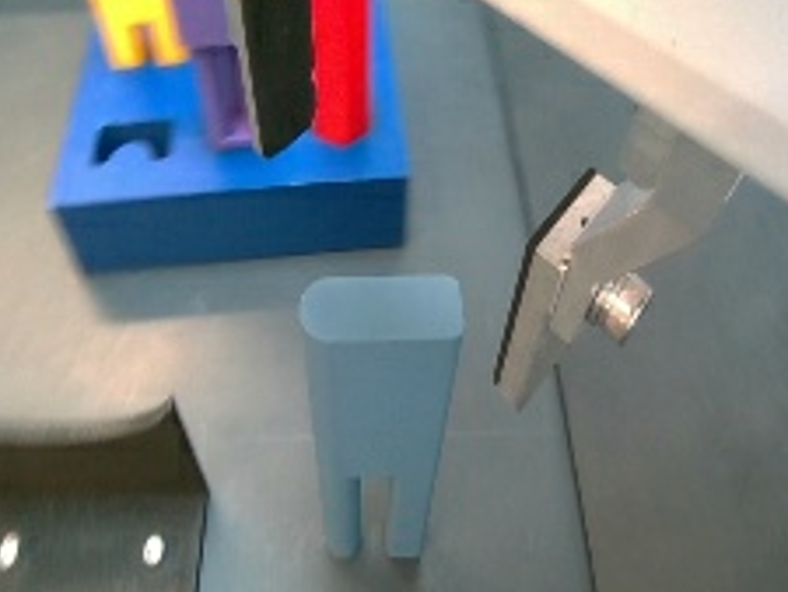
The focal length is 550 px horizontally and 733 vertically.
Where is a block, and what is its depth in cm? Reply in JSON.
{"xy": [383, 355], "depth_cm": 17.5}
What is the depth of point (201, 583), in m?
0.287
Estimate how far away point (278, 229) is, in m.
0.369
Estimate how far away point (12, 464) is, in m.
0.273
